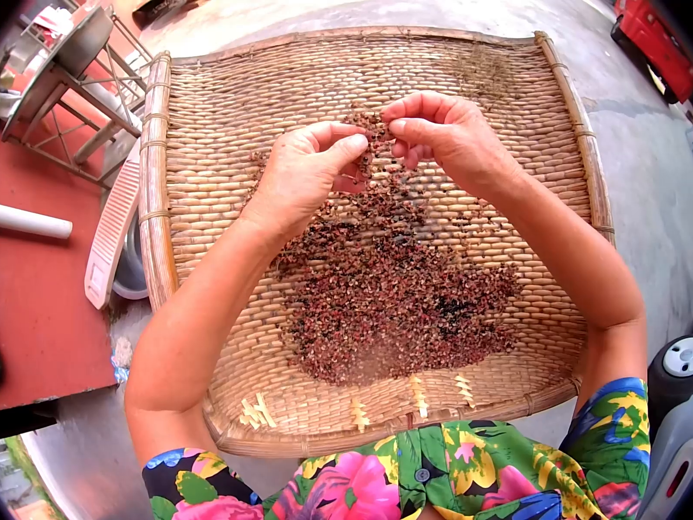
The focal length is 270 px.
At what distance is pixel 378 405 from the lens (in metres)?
0.304

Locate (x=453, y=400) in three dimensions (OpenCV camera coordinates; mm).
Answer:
(137, 177, 285)

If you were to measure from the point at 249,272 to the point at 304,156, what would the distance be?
0.096m

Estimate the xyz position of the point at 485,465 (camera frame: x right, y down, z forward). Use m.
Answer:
(0.132, 0.189, 0.169)

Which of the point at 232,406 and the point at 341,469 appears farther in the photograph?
the point at 232,406

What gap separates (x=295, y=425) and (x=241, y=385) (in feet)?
0.300

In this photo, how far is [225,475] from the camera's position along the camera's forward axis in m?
0.156

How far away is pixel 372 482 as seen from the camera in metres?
0.181

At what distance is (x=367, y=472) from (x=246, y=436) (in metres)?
0.154

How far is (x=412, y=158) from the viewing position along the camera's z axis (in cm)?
21.9

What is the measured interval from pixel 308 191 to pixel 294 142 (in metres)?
0.044

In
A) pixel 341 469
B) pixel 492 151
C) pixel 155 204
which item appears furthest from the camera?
pixel 155 204

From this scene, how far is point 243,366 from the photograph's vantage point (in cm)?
31.1

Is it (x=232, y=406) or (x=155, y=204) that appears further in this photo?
(x=232, y=406)

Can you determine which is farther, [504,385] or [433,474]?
[504,385]

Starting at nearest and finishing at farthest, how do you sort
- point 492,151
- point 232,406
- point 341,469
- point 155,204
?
point 492,151
point 341,469
point 155,204
point 232,406

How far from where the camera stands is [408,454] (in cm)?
20.7

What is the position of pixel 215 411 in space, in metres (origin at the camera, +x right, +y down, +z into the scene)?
(-0.149, 0.171, 0.241)

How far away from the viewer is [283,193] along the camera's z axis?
18.0cm

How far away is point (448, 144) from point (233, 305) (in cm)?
20.6

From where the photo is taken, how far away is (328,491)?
0.582ft

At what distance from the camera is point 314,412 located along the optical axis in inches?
12.86

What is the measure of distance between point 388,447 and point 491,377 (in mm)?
202
